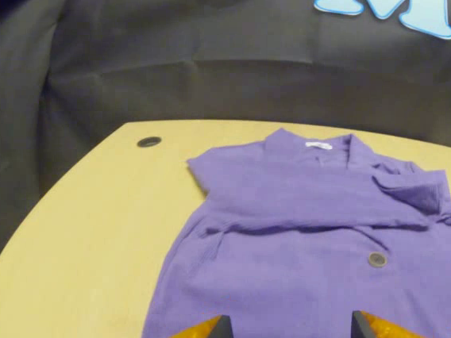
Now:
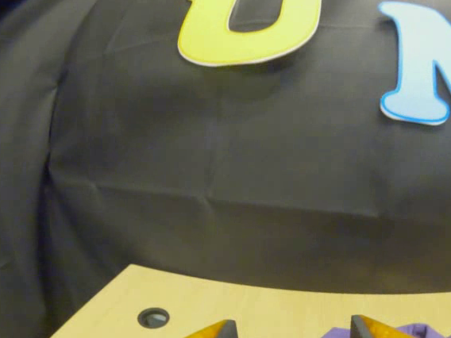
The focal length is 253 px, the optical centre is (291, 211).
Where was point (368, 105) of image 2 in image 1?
[307, 5]
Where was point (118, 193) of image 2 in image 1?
[119, 76]
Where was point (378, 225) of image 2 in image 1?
[311, 73]
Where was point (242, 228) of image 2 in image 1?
[217, 81]
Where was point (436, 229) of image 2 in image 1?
[354, 79]
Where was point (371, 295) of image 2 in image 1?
[310, 125]
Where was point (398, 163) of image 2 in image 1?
[325, 36]
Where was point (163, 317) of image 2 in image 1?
[157, 141]
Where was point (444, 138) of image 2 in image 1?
[360, 23]
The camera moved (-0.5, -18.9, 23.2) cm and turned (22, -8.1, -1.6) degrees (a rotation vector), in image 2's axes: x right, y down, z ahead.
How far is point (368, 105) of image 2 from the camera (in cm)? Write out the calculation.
Match in image 1: (307, 5)
Lens distortion: too large to triangulate
Depth ≈ 38.5 cm
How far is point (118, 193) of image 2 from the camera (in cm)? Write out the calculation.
Match in image 1: (119, 76)
Lens distortion: too large to triangulate
Depth ≈ 51.8 cm
